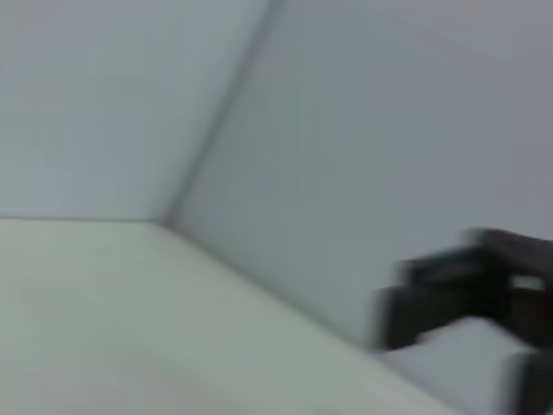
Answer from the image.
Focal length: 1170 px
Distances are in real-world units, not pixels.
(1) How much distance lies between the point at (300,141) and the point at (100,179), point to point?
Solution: around 17.3 cm
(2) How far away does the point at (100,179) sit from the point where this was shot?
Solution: around 81.1 cm
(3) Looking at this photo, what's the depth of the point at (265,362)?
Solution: around 73.6 cm
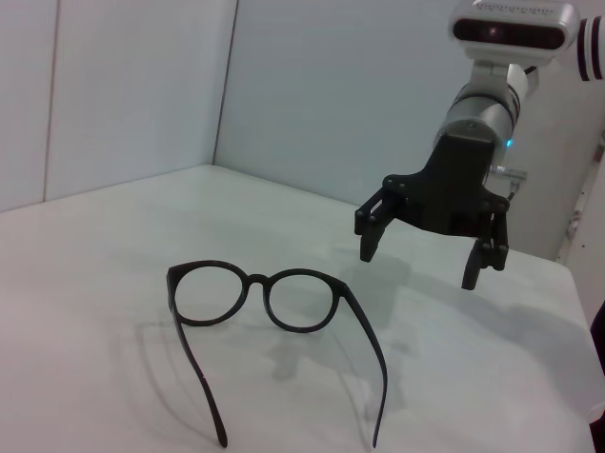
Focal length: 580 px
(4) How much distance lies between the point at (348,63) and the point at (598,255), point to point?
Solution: around 117.0 cm
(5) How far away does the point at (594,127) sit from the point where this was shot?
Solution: around 165.2 cm
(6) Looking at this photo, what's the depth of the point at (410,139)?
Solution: around 86.2 cm
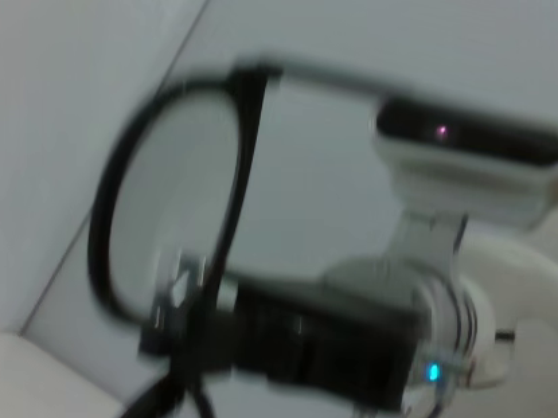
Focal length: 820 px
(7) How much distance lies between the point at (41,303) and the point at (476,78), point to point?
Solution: around 49.6 cm
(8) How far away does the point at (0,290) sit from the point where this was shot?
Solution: around 76.7 cm
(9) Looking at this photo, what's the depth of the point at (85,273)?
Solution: around 84.7 cm
